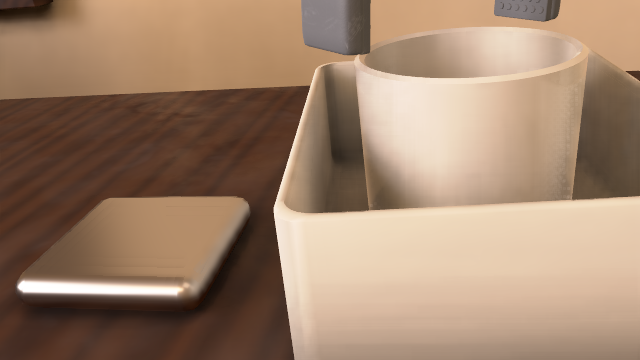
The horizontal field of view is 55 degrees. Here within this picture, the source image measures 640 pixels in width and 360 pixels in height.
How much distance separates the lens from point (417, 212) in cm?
16.6

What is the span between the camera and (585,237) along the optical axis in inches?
6.47

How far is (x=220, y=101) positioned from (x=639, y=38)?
500mm

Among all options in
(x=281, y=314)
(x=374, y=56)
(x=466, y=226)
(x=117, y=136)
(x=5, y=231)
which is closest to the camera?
(x=466, y=226)

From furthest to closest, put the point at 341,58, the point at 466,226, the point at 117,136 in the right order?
1. the point at 341,58
2. the point at 117,136
3. the point at 466,226

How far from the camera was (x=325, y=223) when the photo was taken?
168mm

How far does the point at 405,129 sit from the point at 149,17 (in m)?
0.655

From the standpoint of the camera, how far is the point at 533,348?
0.181 m

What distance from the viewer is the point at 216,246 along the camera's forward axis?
25.3cm

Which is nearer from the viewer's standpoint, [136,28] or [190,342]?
[190,342]

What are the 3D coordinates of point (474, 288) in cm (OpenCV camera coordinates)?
(4.4, 3.1, 17.3)

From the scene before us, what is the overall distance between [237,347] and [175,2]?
649 millimetres

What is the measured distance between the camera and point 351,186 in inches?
12.45

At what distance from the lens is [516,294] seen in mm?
173

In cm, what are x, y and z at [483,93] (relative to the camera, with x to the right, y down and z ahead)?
(5.4, -2.8, 20.1)

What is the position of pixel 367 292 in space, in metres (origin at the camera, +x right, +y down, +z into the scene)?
(0.014, 0.033, 0.177)

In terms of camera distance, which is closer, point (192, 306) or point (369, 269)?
point (369, 269)

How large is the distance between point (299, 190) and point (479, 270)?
0.066m

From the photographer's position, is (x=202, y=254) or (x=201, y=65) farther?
(x=201, y=65)

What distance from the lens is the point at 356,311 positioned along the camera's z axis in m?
0.180

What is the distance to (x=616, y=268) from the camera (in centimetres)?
16.8

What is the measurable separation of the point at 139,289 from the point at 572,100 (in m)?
0.172

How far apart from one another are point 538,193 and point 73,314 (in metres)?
0.184
